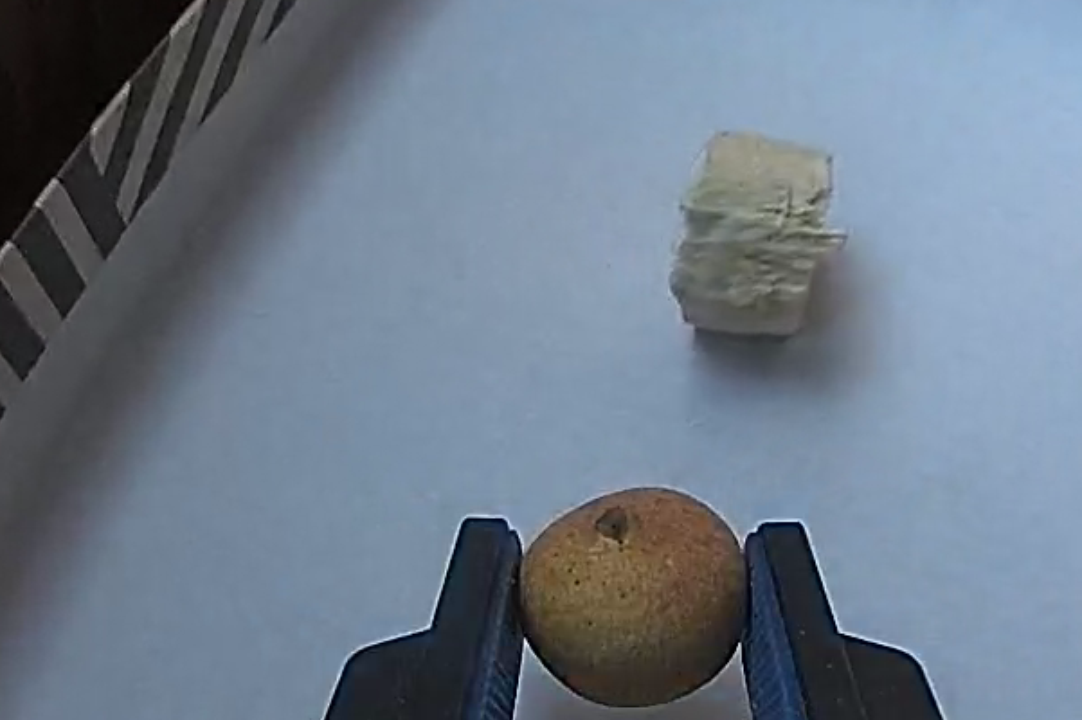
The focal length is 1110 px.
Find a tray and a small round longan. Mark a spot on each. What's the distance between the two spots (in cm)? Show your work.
Tray: at (11, 346), depth ~ 12.9 cm
Small round longan: at (632, 620), depth ~ 10.5 cm
Offset across the image ~ 8.4 cm
Depth offset = 12.9 - 10.5 = 2.4 cm
Total distance = sqrt(offset across the image**2 + depth offset**2) = sqrt(8.4**2 + 2.4**2) = 8.7 cm
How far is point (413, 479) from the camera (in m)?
0.151
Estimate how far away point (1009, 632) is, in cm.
14.4
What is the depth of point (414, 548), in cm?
14.5
